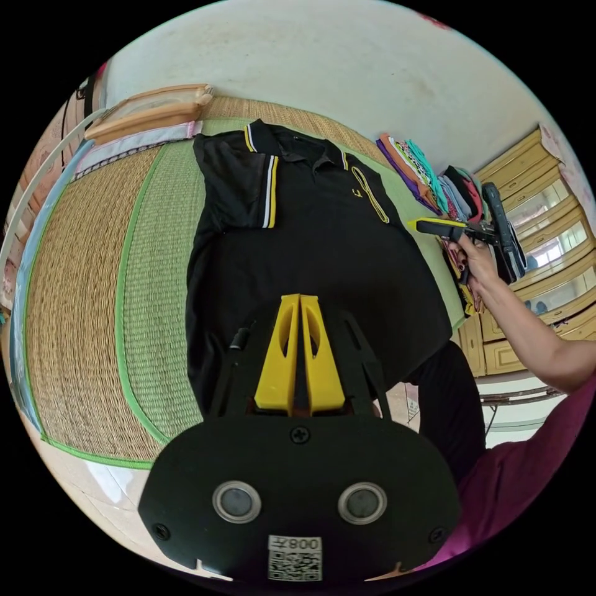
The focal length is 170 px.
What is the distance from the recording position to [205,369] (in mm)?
193

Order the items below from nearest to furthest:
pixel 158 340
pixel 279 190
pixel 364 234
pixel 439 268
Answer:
pixel 158 340 < pixel 279 190 < pixel 364 234 < pixel 439 268

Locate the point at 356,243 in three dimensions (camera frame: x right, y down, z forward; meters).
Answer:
(0.131, -0.139, 0.384)

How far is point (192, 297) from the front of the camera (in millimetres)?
202

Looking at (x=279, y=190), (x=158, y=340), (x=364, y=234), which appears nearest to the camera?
(x=158, y=340)

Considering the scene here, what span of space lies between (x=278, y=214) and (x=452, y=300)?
2.458 ft

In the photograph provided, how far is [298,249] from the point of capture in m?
0.32

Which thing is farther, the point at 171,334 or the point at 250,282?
the point at 250,282

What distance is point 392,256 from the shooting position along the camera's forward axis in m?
0.43

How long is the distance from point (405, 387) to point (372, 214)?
1.31 metres

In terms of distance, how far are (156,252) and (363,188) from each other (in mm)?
594

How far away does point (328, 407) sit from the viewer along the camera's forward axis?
0.199ft

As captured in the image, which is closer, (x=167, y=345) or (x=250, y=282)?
(x=167, y=345)

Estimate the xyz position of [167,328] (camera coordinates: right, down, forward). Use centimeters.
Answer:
(-18.3, 3.7, 19.5)

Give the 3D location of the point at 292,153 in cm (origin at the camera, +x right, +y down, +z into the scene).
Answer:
(-2.4, -42.0, 38.3)

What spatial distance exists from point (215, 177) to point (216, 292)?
0.737ft

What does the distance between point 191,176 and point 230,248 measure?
21.8 centimetres

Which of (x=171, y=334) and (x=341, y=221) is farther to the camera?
(x=341, y=221)

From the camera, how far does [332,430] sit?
48mm

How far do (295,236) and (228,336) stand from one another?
0.22m

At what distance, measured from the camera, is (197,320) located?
20.0cm

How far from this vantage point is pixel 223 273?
0.791ft

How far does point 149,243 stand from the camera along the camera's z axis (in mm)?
207
